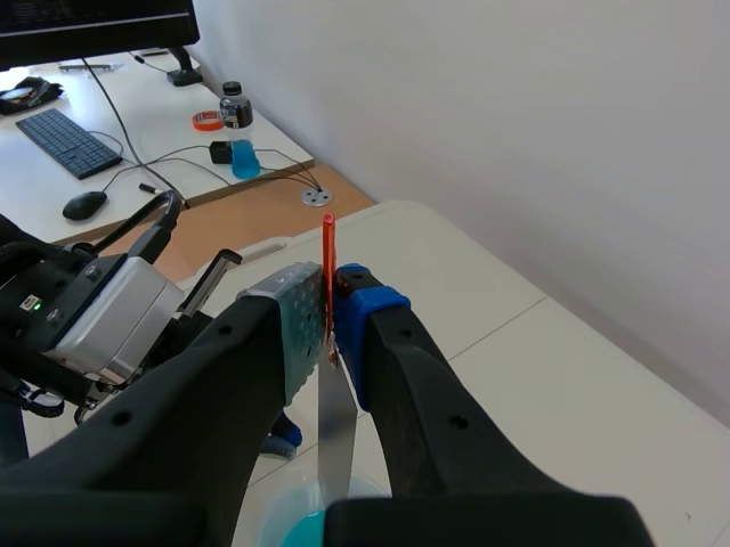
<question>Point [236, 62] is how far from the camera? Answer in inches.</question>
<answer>53.7 in.</answer>
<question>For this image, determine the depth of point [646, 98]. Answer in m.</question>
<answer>0.511 m.</answer>
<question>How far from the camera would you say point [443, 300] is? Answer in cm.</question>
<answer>54.5 cm.</answer>
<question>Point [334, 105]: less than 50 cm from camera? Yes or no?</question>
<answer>No.</answer>
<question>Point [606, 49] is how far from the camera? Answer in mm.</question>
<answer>525 mm.</answer>
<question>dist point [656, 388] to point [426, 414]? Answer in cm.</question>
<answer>51.1 cm.</answer>
